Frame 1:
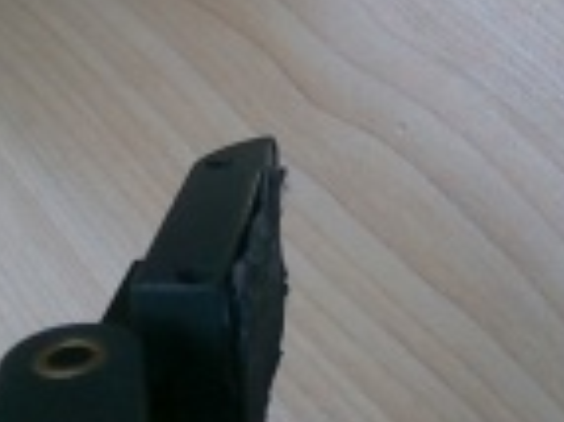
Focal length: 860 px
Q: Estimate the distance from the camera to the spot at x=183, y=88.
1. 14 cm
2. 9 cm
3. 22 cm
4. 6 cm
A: 3
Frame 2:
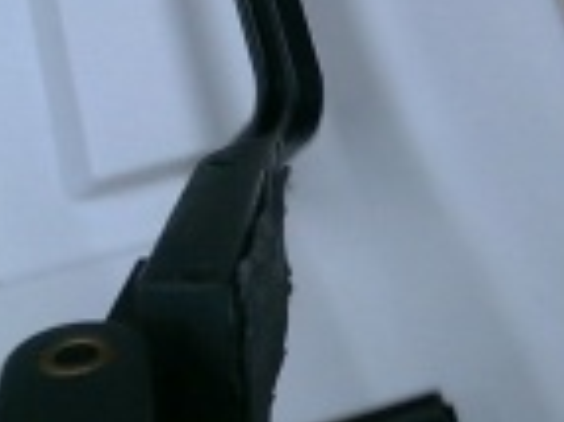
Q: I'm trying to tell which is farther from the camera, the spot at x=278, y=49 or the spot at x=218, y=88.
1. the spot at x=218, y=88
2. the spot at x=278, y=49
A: 1
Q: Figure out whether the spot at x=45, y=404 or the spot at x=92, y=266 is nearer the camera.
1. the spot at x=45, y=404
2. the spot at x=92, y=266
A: 1
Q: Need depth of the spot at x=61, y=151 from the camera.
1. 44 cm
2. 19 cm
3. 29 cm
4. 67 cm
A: 2
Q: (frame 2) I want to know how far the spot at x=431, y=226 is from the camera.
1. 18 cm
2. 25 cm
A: 1
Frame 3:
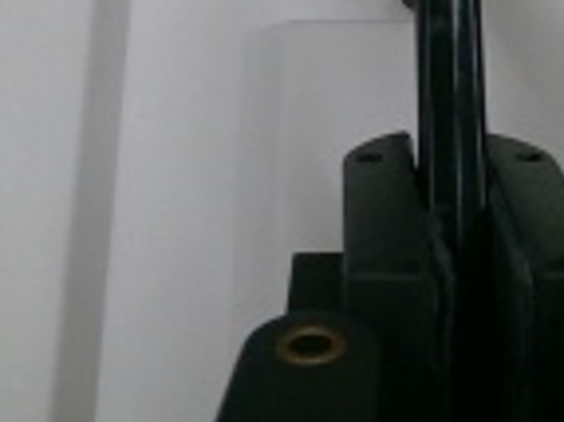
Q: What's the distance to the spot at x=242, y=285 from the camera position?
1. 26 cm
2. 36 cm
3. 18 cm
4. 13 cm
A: 4
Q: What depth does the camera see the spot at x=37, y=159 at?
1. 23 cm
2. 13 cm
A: 2
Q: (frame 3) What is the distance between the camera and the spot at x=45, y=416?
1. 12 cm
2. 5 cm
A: 1
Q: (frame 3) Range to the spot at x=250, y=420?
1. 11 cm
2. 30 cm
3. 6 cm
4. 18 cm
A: 3
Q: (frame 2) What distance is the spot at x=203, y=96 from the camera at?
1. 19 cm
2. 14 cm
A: 1
